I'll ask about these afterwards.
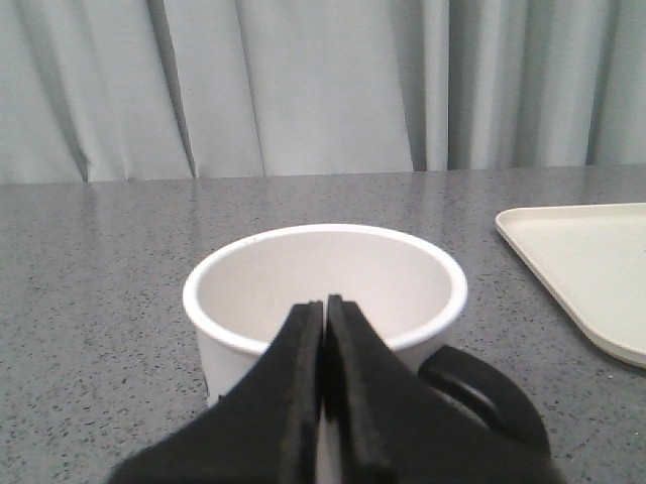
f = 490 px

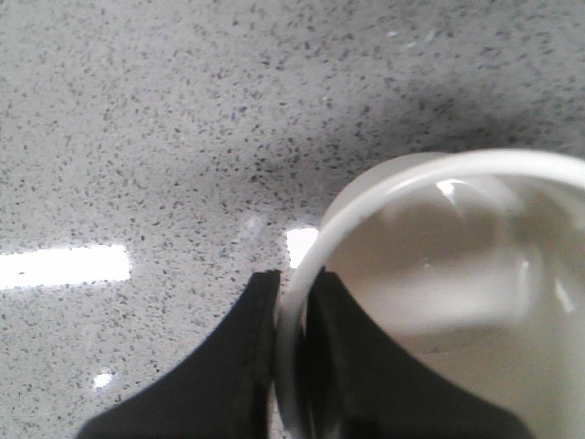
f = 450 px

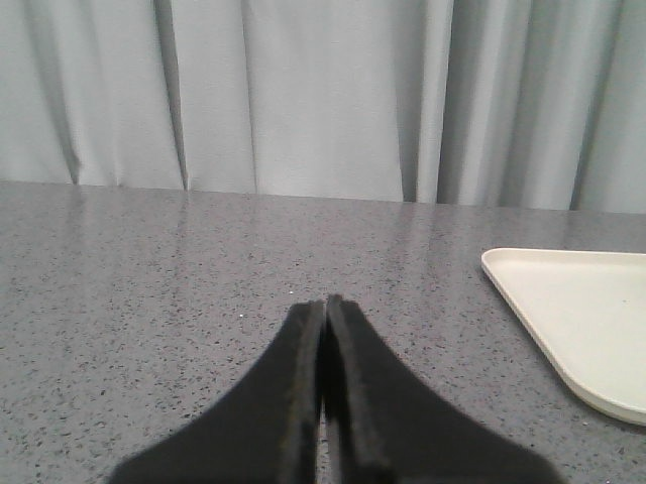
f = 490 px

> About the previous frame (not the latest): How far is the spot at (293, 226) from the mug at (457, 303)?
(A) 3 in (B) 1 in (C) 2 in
A
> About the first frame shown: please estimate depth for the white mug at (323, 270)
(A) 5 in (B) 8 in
B
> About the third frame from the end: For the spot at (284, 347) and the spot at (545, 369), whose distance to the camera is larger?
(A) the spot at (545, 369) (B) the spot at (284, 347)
A
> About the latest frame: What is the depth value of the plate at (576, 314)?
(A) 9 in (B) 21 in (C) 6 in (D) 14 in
D
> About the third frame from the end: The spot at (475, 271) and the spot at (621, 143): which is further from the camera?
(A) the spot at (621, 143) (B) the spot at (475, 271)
A
